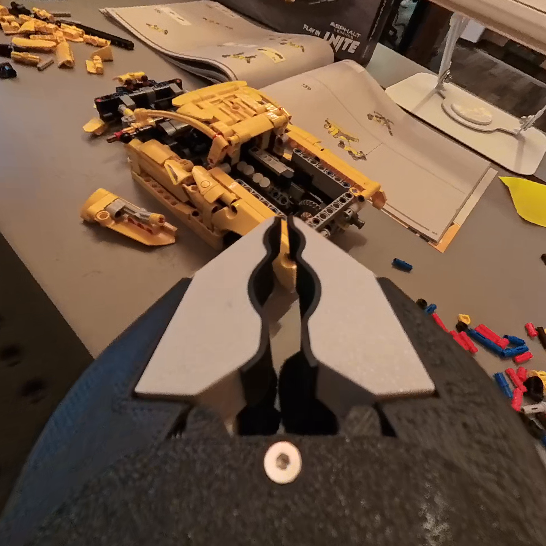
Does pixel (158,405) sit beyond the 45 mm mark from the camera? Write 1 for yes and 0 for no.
1
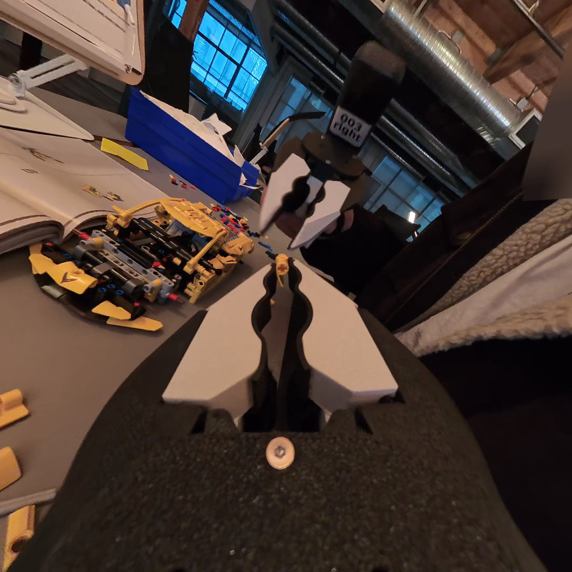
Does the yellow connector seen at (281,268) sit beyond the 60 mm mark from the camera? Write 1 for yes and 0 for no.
1
